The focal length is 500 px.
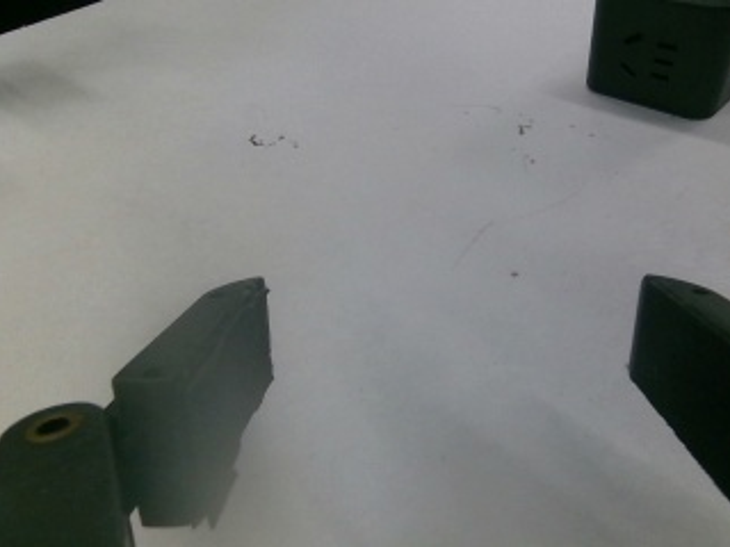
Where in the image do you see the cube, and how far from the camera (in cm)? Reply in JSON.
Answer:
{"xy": [683, 44], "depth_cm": 18.1}

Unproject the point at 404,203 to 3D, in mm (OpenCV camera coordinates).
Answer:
(16, -28, 198)

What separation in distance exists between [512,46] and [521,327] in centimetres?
19.3

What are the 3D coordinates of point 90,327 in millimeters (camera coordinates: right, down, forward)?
(-99, 19, 188)

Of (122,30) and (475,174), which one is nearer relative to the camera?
(475,174)

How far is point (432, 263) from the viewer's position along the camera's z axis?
6.82 inches

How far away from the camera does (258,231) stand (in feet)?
0.675

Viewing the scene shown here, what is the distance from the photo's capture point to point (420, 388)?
14.1 centimetres

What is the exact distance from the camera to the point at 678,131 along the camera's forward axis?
19.4 cm

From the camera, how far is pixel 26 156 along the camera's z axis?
294 millimetres

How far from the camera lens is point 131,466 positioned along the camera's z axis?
0.215ft

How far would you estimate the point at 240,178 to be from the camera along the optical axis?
23.5 cm

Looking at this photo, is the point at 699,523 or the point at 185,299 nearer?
the point at 699,523

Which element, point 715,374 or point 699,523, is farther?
point 699,523

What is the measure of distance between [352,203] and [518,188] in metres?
0.067

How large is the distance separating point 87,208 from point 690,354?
0.252 meters

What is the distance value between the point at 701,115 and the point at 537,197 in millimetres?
82

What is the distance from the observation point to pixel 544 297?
153 mm
